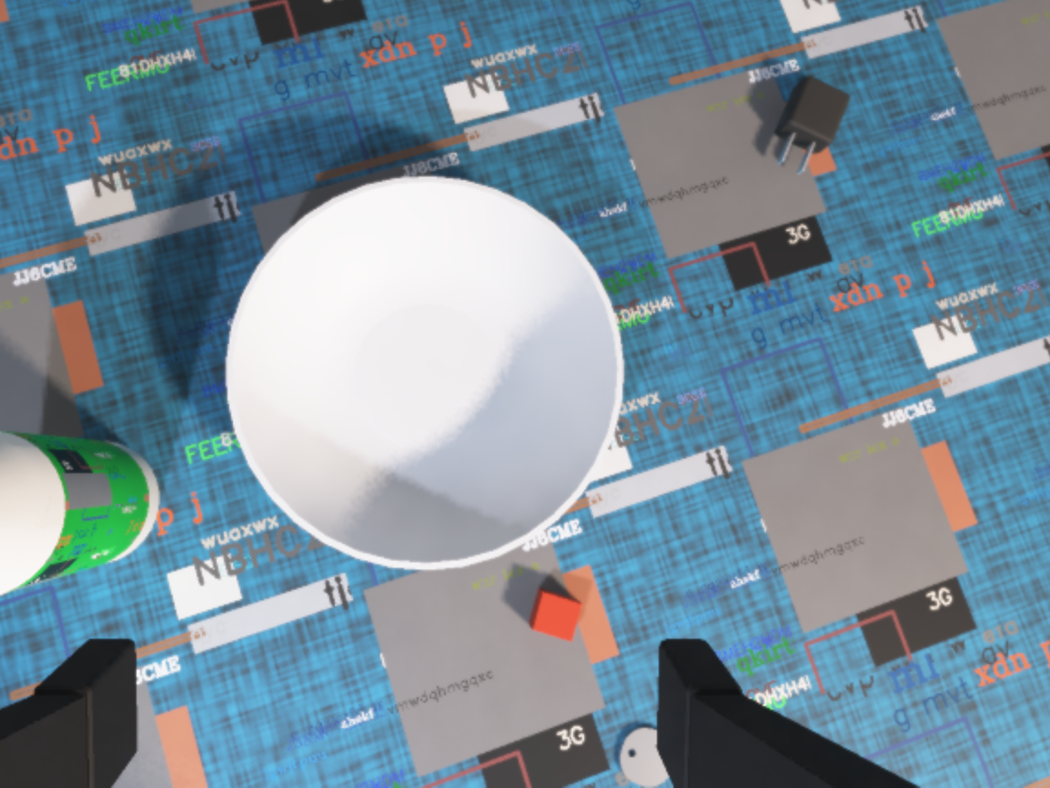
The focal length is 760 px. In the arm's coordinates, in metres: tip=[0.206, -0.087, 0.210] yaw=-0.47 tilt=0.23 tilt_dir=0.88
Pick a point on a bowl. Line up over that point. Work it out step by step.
Bowl: pixel (424, 373)
Where the gripper would land: (409, 562)
Offset right in the picture: about 0.006 m
Offset up in the picture: about 0.093 m
Picture right, in the arm's axes = (cos(yaw), sin(yaw)) = (cos(-0.47), sin(-0.47)) = (0.892, -0.453)
Picture up, in the arm's axes = (-sin(yaw), cos(yaw)) = (0.453, 0.892)
Move = offset right * picture right + offset up * picture up = 0.006 * (0.892, -0.453) + 0.093 * (0.453, 0.892) = (0.047, 0.080) m
Goal = tip + move = (0.206, -0.087) + (0.047, 0.080) = (0.253, -0.007) m
Distance to move = sqrt(0.047^2 + 0.080^2) = 0.093 m
Lined up before moving (within 0.02 m)? 0.093 >= 0.02, so no
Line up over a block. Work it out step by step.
Block: pixel (555, 614)
Where the gripper would land: (409, 562)
Offset right in the picture: about 0.074 m
Offset up in the picture: about -0.029 m
Picture right, in the arm's axes = (cos(yaw), sin(yaw)) = (cos(-0.47), sin(-0.47)) = (0.892, -0.453)
Picture up, in the arm's axes = (-sin(yaw), cos(yaw)) = (0.453, 0.892)
Move = offset right * picture right + offset up * picture up = 0.074 * (0.892, -0.453) + (-0.029) * (0.453, 0.892) = (0.053, -0.059) m
Goal = tip + move = (0.206, -0.087) + (0.053, -0.059) = (0.259, -0.146) m
Distance to move = sqrt(0.053^2 + (-0.059)^2) = 0.079 m
Lined up before moving (within 0.02 m)? 0.079 >= 0.02, so no
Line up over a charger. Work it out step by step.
Charger: pixel (810, 117)
Where the gripper would land: (409, 562)
Offset right in the picture: about 0.221 m
Offset up in the picture: about 0.240 m
Picture right, in the arm's axes = (cos(yaw), sin(yaw)) = (cos(-0.47), sin(-0.47)) = (0.892, -0.453)
Picture up, in the arm's axes = (-sin(yaw), cos(yaw)) = (0.453, 0.892)
Move = offset right * picture right + offset up * picture up = 0.221 * (0.892, -0.453) + 0.240 * (0.453, 0.892) = (0.306, 0.114) m
Goal = tip + move = (0.206, -0.087) + (0.306, 0.114) = (0.512, 0.027) m
Distance to move = sqrt(0.306^2 + 0.114^2) = 0.327 m
Lined up before moving (within 0.02 m)? 0.327 >= 0.02, so no
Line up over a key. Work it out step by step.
Key: pixel (643, 757)
Where the gripper would land: (409, 562)
Offset right in the picture: about 0.120 m
Offset up in the picture: about -0.102 m
Picture right, in the arm's axes = (cos(yaw), sin(yaw)) = (cos(-0.47), sin(-0.47)) = (0.892, -0.453)
Picture up, in the arm's axes = (-sin(yaw), cos(yaw)) = (0.453, 0.892)
Move = offset right * picture right + offset up * picture up = 0.120 * (0.892, -0.453) + (-0.102) * (0.453, 0.892) = (0.061, -0.145) m
Goal = tip + move = (0.206, -0.087) + (0.061, -0.145) = (0.267, -0.232) m
Distance to move = sqrt(0.061^2 + (-0.145)^2) = 0.157 m
Lined up before moving (within 0.02 m)? 0.157 >= 0.02, so no
